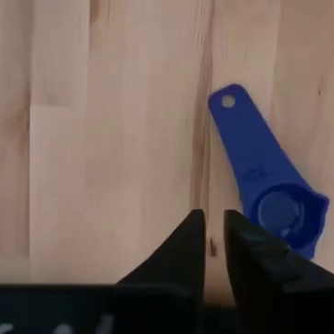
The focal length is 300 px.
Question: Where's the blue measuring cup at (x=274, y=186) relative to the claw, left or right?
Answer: Measured against the claw, the blue measuring cup at (x=274, y=186) lies right.

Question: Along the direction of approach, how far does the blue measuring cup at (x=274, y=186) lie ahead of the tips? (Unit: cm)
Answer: The gripper's remaining advance to be level with the blue measuring cup at (x=274, y=186) is 9.5 cm.

